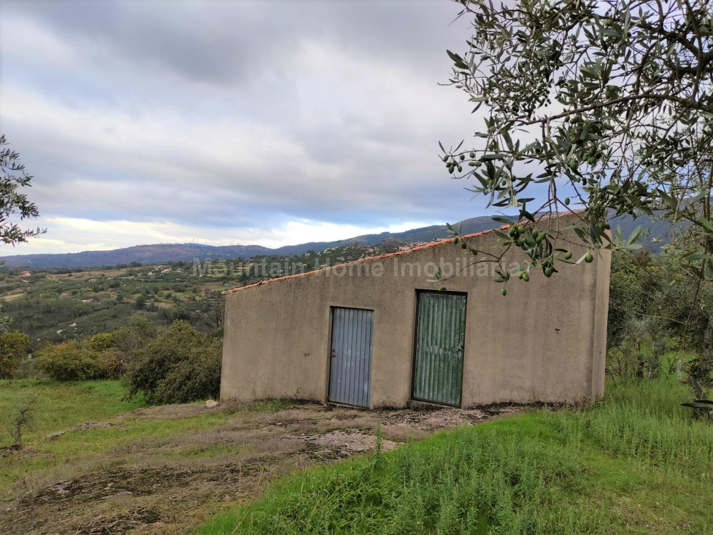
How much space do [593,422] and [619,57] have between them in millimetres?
5068

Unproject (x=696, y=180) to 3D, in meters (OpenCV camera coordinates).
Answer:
(3.12, -0.80, 3.87)

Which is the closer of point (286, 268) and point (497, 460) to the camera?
point (497, 460)

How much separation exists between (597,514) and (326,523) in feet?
7.78

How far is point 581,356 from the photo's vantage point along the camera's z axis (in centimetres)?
739

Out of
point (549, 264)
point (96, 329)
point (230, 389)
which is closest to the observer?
point (549, 264)

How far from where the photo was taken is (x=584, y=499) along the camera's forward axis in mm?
4047

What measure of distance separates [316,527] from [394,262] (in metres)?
6.41

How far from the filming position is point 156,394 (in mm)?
14852

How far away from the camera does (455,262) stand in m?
8.59

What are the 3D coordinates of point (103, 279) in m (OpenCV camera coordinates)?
(-31.66, 1.53, 52.62)

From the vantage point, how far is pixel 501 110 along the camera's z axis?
3420mm

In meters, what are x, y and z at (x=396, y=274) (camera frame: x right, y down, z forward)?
(0.89, 0.15, 9.27)

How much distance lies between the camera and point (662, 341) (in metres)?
11.4

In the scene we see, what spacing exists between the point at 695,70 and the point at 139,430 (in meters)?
11.1

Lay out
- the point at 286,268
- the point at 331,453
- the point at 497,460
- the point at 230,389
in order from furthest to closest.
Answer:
1. the point at 286,268
2. the point at 230,389
3. the point at 331,453
4. the point at 497,460

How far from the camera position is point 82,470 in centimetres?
580

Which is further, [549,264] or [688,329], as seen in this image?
[688,329]

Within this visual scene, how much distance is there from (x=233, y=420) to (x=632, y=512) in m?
7.49

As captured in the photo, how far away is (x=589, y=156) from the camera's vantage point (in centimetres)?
252

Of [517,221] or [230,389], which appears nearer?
[517,221]

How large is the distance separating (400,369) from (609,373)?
8.28m

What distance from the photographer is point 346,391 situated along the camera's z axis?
988 centimetres
